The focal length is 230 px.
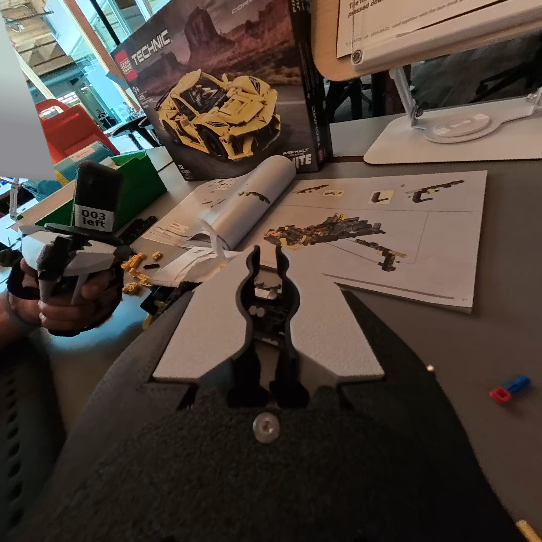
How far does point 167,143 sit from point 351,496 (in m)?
0.650

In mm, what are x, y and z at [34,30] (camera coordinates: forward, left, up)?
(4207, 4379, 4457)

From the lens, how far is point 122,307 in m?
0.330

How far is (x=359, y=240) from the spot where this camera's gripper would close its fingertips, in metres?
0.144

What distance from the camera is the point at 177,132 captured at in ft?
1.602

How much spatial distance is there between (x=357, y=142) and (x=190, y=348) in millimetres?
471

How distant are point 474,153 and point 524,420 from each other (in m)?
0.301

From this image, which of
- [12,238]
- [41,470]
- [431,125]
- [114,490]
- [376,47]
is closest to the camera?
[114,490]

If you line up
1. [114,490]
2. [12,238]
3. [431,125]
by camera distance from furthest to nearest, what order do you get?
[12,238], [431,125], [114,490]

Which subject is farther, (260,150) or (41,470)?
(260,150)

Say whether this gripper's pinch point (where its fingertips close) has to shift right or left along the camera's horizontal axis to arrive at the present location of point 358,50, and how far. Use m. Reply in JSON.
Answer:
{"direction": "right", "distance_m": 0.099}

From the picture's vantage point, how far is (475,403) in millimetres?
137

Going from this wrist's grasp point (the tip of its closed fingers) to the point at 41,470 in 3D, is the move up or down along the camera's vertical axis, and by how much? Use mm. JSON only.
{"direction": "down", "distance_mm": 176}

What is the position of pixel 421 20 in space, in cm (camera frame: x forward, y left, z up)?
(22.2, -14.7, 24.5)

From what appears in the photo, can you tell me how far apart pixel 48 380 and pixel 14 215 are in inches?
50.78

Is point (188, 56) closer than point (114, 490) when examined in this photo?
No

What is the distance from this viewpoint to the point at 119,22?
14.830ft

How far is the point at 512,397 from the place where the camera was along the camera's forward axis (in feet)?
0.438

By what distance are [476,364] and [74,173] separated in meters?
1.415

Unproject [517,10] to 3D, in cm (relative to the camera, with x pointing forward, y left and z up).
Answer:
(17.7, -19.2, 20.3)

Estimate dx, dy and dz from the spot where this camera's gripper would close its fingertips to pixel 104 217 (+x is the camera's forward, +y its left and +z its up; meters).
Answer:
(0.138, 0.211, 0.053)

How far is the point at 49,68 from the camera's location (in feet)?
14.525

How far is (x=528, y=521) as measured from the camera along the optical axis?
105 millimetres

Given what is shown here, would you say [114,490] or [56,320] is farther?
[56,320]

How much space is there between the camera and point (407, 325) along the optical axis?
180mm

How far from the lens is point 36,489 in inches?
6.85

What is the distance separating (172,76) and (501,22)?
0.440m
